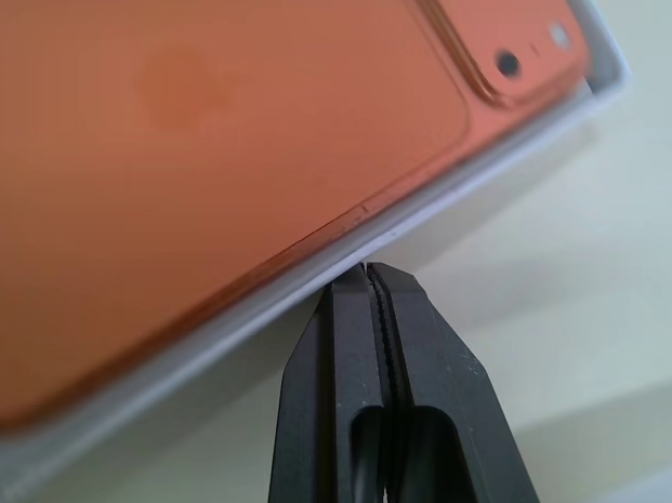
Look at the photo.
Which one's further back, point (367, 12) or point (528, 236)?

Point (528, 236) is further.

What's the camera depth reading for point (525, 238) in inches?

Somewhere near 4.5 in.

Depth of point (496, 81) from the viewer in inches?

Maybe 3.5 in.

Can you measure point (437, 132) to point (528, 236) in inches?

About 1.7 in, straight-line.

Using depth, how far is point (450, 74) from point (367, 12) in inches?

Approximately 0.8 in.

